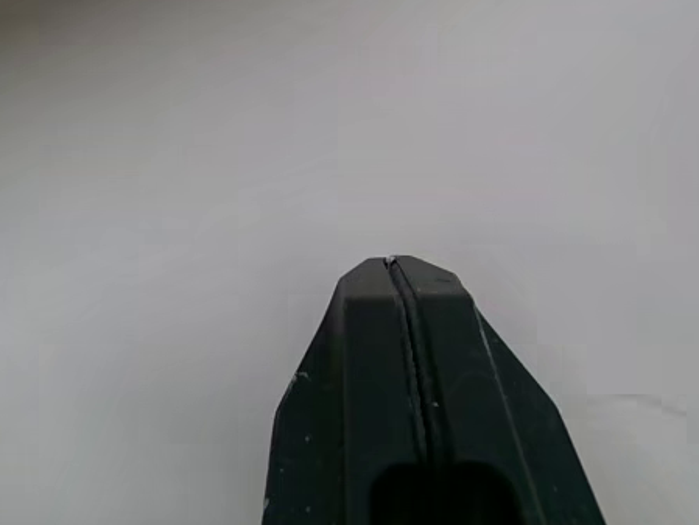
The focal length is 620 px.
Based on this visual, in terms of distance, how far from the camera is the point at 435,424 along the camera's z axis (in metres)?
0.063

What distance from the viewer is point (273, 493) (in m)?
0.059

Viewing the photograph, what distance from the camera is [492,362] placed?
0.220 ft

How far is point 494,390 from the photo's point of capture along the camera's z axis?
0.210 ft

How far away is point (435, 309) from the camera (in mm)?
70

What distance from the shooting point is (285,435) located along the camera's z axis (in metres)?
0.063

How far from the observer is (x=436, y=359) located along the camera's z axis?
0.216 feet

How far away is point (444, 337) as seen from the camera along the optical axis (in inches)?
2.65

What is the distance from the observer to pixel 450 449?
60 mm

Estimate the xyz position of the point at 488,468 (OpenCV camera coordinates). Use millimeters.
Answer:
(13, 19, 59)
